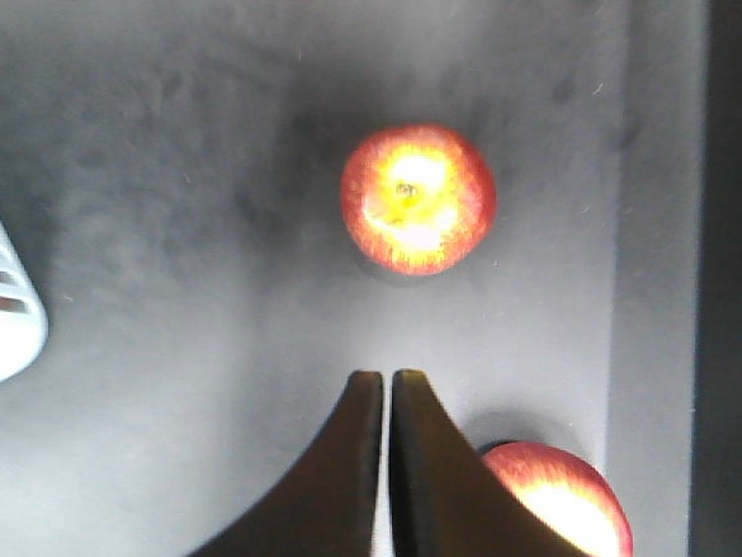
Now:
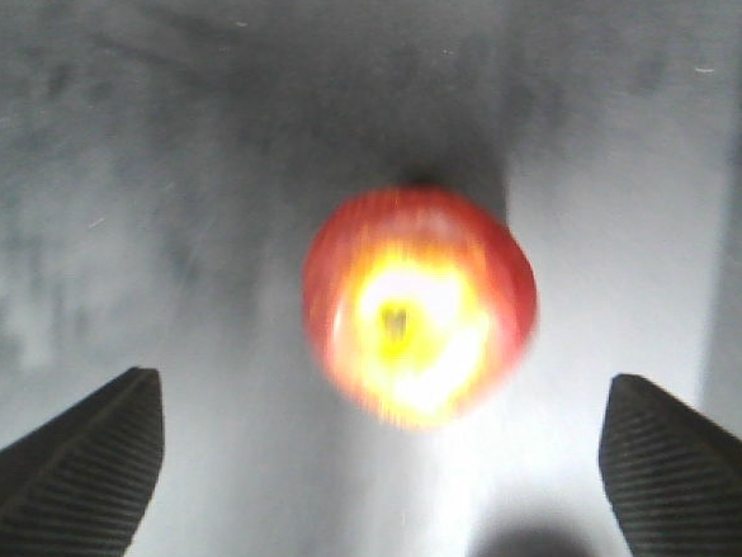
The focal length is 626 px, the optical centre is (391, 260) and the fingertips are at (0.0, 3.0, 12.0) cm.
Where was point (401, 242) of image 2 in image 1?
[410, 144]
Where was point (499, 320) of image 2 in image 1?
[473, 195]
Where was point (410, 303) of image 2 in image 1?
[415, 183]
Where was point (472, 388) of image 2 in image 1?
[456, 237]
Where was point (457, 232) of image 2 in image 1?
[444, 140]
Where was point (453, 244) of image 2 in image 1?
[442, 144]
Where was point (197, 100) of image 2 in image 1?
[266, 102]
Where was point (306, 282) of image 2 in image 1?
[346, 176]
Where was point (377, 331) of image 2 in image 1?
[393, 199]
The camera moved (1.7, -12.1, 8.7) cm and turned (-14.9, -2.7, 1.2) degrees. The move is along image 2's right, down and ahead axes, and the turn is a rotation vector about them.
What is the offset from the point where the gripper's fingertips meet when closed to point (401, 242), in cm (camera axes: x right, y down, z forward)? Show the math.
Match in image 1: (410, 144)
Lens distortion: small
With the camera's turn undone = (410, 144) rotated by (14.9, 2.7, -1.2) degrees = (438, -39)
Disparity in y = -39 - 242 = -281 px
Pixels from centre = -39 - 260 = -299 px
Depth = (focal length · move down - pixels from centre · move ahead) / disparity = (626 · (-12.1) - (-299) · 8.7) / (-281) = (-7574.6 - (-2601.3)) / (-281) = -4973.3 / (-281) = 17.7 cm
Right of the camera = (x - centre x) · depth / focal length = (401 - 391) · 17.7 / 626 = 0.3 cm
Down from the camera = (y - centre y) · depth / focal length = (242 - 260) · 17.7 / 626 = -0.5 cm
From the fingertips = (right, down, depth) - fingertips = (0.3, -0.5, 17.7) - (0.0, 3.0, 12.0) = (0.3, -3.5, 5.7) cm
Between the fingers? no
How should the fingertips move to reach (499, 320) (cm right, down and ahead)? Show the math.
Match in image 1: (473, 195)
Lens distortion: small
With the camera's turn undone = (473, 195) rotated by (14.9, 2.7, -1.2) degrees = (506, 18)
Disparity in y = 18 - 320 = -302 px
Pixels from centre = 18 - 260 = -242 px
Depth = (focal length · move down - pixels from centre · move ahead) / disparity = (626 · (-12.1) - (-242) · 8.7) / (-302) = (-7574.6 - (-2105.4)) / (-302) = -5469.2 / (-302) = 18.1 cm
Right of the camera = (x - centre x) · depth / focal length = (499 - 391) · 18.1 / 626 = 3.1 cm
Down from the camera = (y - centre y) · depth / focal length = (320 - 260) · 18.1 / 626 = 1.7 cm
From the fingertips = (right, down, depth) - fingertips = (3.1, 1.7, 18.1) - (0.0, 3.0, 12.0) = (3.1, -1.3, 6.1) cm
Between the fingers? no
